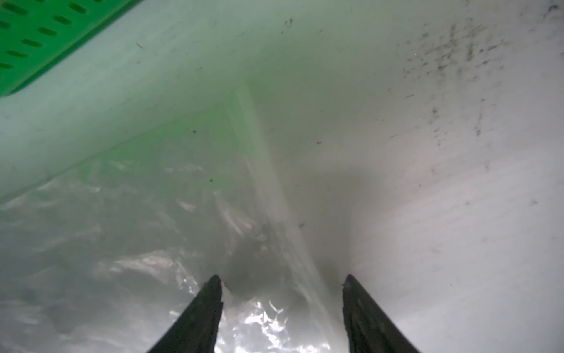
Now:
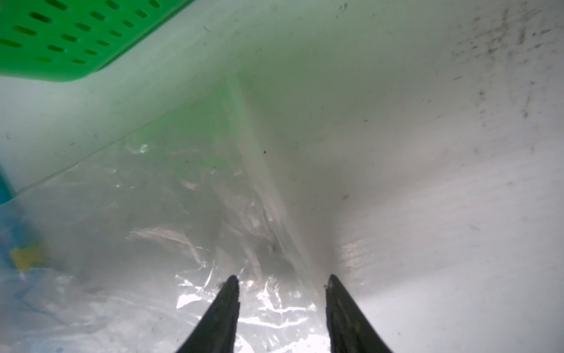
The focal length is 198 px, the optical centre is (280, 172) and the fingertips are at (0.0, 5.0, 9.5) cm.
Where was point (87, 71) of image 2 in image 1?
[1, 92]
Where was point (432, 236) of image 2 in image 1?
[395, 262]
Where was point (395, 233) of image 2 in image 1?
[358, 260]
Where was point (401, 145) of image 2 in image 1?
[359, 167]
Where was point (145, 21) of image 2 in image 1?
[70, 29]
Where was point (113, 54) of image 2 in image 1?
[33, 70]
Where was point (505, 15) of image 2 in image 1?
[453, 31]
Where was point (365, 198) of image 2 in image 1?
[336, 220]
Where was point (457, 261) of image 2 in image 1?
[420, 288]
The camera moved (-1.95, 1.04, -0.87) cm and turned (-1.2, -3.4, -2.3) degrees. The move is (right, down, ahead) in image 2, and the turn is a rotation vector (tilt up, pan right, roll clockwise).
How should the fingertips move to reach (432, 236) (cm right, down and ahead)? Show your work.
Match in image 1: (395, 262)
Lens distortion: small
With the camera's turn undone = (395, 262) rotated by (1.2, 3.4, 2.3) degrees = (406, 265)
Parallax in y = 265 - 236 = 29 px
Pixels from centre = 265 - 172 = 93 px
Depth = (focal length * move down - pixels from centre * move ahead) / parallax = (198 * 1.04 - 93 * (-0.87)) / 29 = (205.92 - (-80.91)) / 29 = 286.83 / 29 = 9.9 cm
Right of the camera ≈ 7.6 cm
Down from the camera ≈ 3.0 cm
From the fingertips = (right, down, depth) - fingertips = (7.6, 3.0, 9.9) - (0.0, 5.0, 9.5) = (7.6, -2.0, 0.4) cm
Would closing now pinch that exact spot? no
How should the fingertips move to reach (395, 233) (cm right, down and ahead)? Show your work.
Match in image 1: (358, 260)
Lens distortion: small
With the camera's turn undone = (358, 260) rotated by (1.2, 3.4, 2.3) degrees = (367, 261)
Parallax in x = 367 - 395 = -28 px
Pixels from centre = 367 - 280 = 87 px
Depth = (focal length * move right - pixels from centre * move ahead) / parallax = (198 * (-1.95) - 87 * (-0.87)) / (-28) = (-386.1 - (-75.69)) / (-28) = -310.41 / (-28) = 11.1 cm
Right of the camera ≈ 6.5 cm
Down from the camera ≈ 3.2 cm
From the fingertips = (right, down, depth) - fingertips = (6.5, 3.2, 11.1) - (0.0, 5.0, 9.5) = (6.5, -1.8, 1.6) cm
Would closing now pinch that exact spot? no
